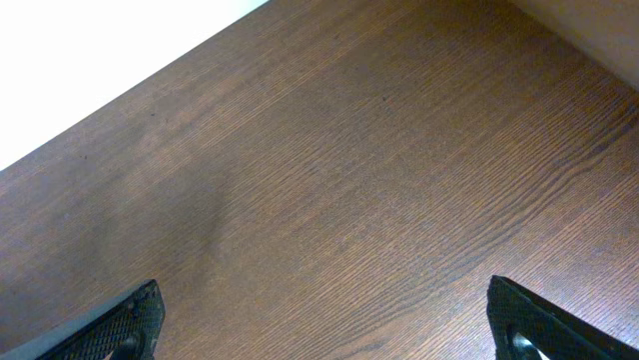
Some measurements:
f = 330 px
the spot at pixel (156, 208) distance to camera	359 millimeters.
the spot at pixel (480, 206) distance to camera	316 millimeters.
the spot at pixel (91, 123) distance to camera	413 millimeters.
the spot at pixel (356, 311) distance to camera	297 millimeters.
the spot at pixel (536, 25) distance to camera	383 millimeters.
